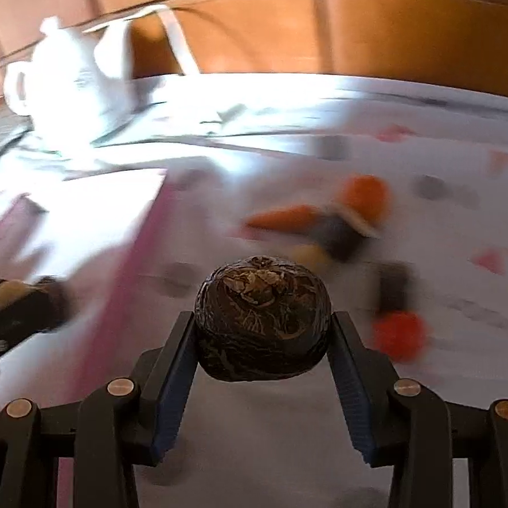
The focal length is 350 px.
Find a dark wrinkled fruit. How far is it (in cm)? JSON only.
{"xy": [263, 321], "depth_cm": 10.4}
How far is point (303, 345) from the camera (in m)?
0.103
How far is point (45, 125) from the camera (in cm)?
41.8
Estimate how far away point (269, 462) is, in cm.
14.2
